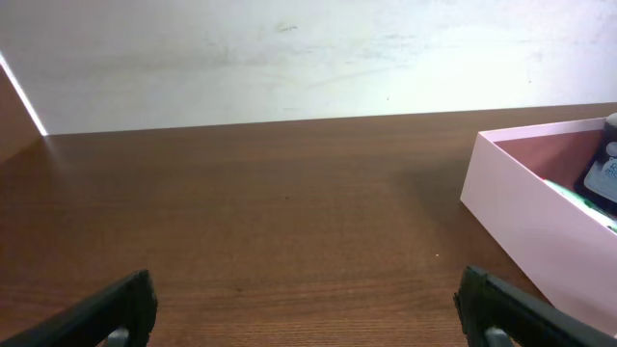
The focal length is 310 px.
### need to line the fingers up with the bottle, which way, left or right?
right

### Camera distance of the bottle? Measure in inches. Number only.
13.7

